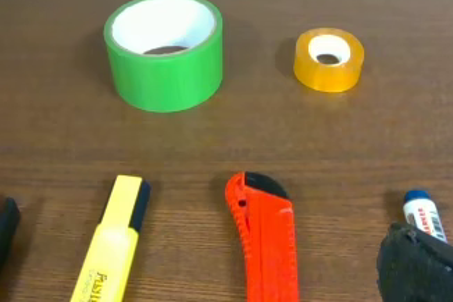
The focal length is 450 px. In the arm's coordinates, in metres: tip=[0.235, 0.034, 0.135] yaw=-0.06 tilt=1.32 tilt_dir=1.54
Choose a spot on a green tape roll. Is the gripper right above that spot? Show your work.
Green tape roll: pixel (166, 28)
Spot straight below the gripper: below the picture
Gap right in the picture ≈ -0.011 m
Gap up in the picture ≈ 0.273 m
Picture right, in the arm's axes = (cos(yaw), sin(yaw)) = (cos(-0.06), sin(-0.06)) = (0.998, -0.060)
Picture up, in the arm's axes = (-sin(yaw), cos(yaw)) = (0.060, 0.998)
Move = gap right × picture right + gap up × picture up = -0.011 × (0.998, -0.060) + 0.273 × (0.060, 0.998) = (0.005, 0.273) m
Target = tip + move = (0.235, 0.034) + (0.005, 0.273) = (0.240, 0.307) m
Length of the move = √(0.005² + 0.273²) = 0.273 m
Lined up (within 0.02 m)? 0.273 ≥ 0.02, so no
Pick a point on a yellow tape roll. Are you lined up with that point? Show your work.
Yellow tape roll: pixel (328, 57)
Spot straight below the gripper: below the picture
Gap right in the picture ≈ 0.117 m
Gap up in the picture ≈ 0.235 m
Picture right, in the arm's axes = (cos(yaw), sin(yaw)) = (cos(-0.06), sin(-0.06)) = (0.998, -0.060)
Picture up, in the arm's axes = (-sin(yaw), cos(yaw)) = (0.060, 0.998)
Move = gap right × picture right + gap up × picture up = 0.117 × (0.998, -0.060) + 0.235 × (0.060, 0.998) = (0.131, 0.228) m
Target = tip + move = (0.235, 0.034) + (0.131, 0.228) = (0.366, 0.262) m
Length of the move = √(0.131² + 0.228²) = 0.263 m
Lined up (within 0.02 m)? 0.263 ≥ 0.02, so no
